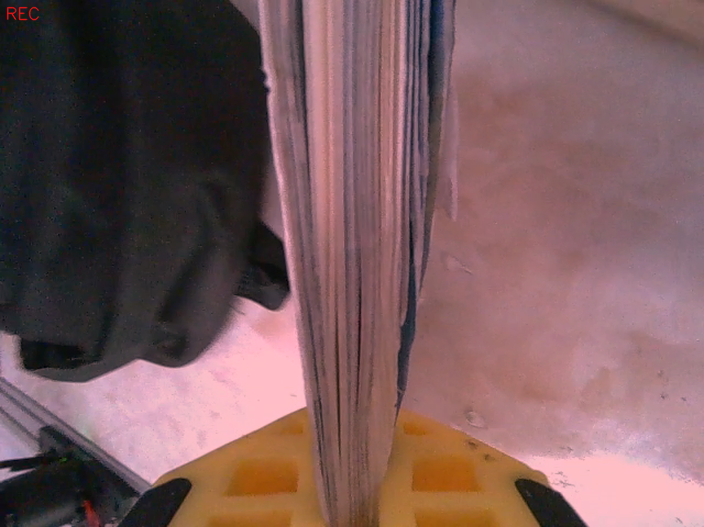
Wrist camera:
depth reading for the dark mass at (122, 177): 23.8 centimetres.
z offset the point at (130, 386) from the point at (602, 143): 22.3 centimetres.
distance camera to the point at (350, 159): 6.1 centimetres.
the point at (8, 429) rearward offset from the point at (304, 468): 52.8 centimetres.
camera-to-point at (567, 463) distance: 17.5 centimetres.
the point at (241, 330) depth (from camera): 29.0 centimetres.
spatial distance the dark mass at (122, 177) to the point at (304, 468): 22.4 centimetres.
